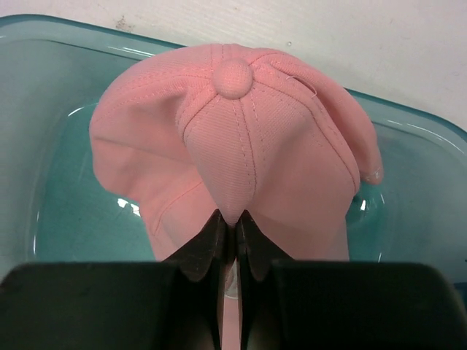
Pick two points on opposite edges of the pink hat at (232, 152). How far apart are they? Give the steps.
Real span ≈ 16.1 cm
Edges: (93, 152), (379, 152)
Span in the image = 379 - 93 = 286 px
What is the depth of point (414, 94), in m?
0.235
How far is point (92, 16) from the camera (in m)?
0.244
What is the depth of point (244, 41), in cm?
23.9
